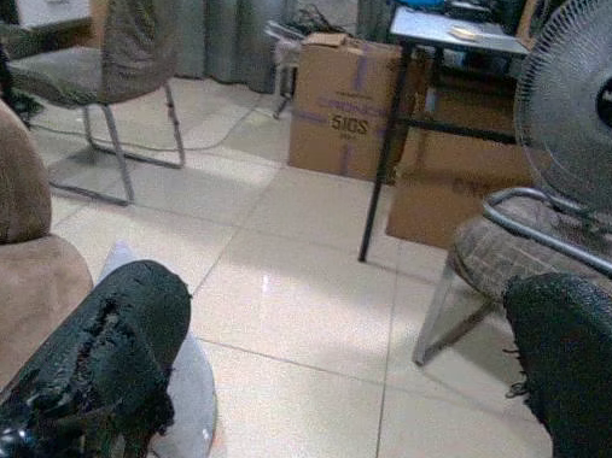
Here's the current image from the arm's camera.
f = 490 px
farther target (the point at x=512, y=213, the point at x=38, y=171) = The point at x=512, y=213
the point at x=114, y=63 distance from lens = 150.5 cm
distance camera to the point at x=590, y=92 = 85.4 cm
the point at x=537, y=192 depth (from camera) = 113.2 cm
camera-to-point at x=114, y=100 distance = 157.6 cm
distance camera to the point at x=583, y=71 = 86.5 cm
the point at x=114, y=63–the point at x=583, y=71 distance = 126.7 cm
